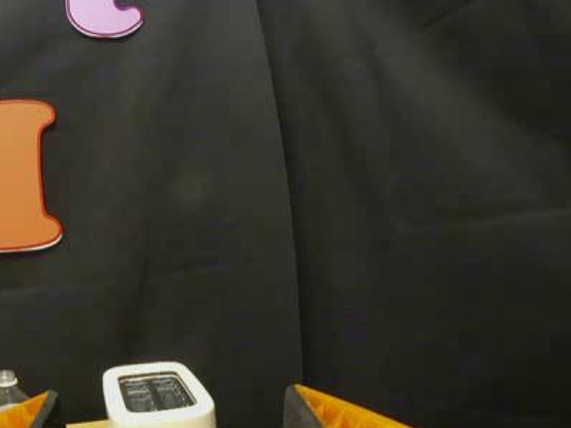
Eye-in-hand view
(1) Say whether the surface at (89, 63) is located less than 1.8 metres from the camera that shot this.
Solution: yes
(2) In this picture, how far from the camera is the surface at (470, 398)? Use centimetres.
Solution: Roughly 65.3 centimetres.
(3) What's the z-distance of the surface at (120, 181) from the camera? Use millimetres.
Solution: Roughly 789 millimetres from the viewpoint.
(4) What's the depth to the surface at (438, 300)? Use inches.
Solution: Around 28.3 inches.
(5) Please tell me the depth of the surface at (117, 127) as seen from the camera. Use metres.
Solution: 0.795 metres from the camera.
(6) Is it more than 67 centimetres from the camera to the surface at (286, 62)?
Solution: yes
